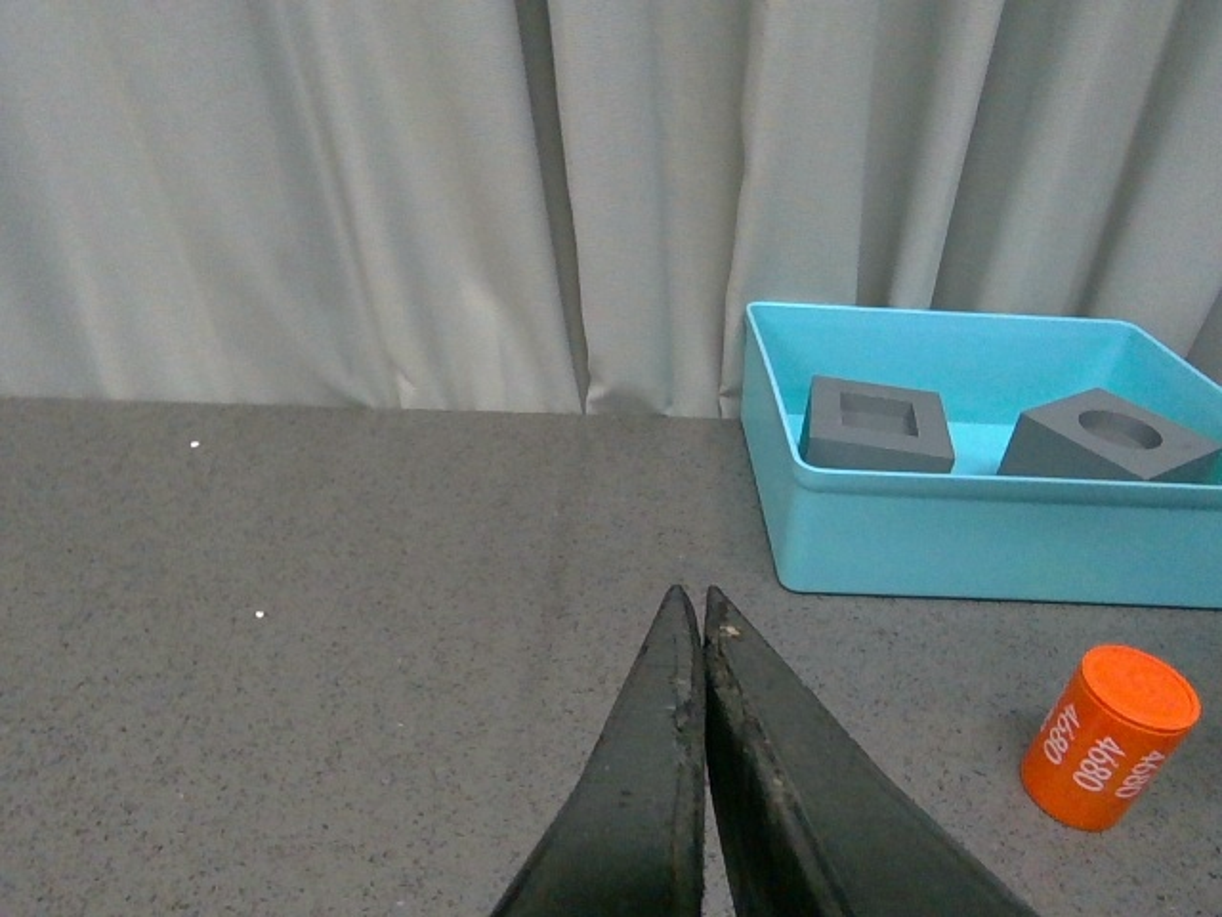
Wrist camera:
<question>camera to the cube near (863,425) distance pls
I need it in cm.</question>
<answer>52.8</answer>
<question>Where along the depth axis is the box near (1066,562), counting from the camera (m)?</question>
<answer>0.466</answer>
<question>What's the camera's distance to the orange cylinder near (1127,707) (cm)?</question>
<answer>33.0</answer>
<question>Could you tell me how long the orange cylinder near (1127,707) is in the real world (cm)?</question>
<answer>9.1</answer>
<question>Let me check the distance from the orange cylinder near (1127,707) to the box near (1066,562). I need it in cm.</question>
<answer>15.4</answer>
